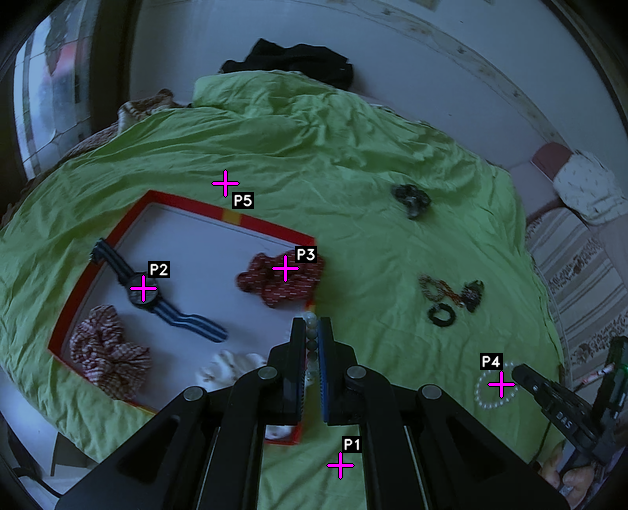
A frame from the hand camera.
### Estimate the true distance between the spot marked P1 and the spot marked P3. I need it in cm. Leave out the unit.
22.7

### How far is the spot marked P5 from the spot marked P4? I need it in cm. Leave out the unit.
62.0

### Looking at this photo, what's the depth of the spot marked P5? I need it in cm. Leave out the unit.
39.3

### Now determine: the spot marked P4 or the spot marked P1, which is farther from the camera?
spot marked P4

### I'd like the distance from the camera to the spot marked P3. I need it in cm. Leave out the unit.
27.4

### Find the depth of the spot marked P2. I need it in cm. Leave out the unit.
21.1

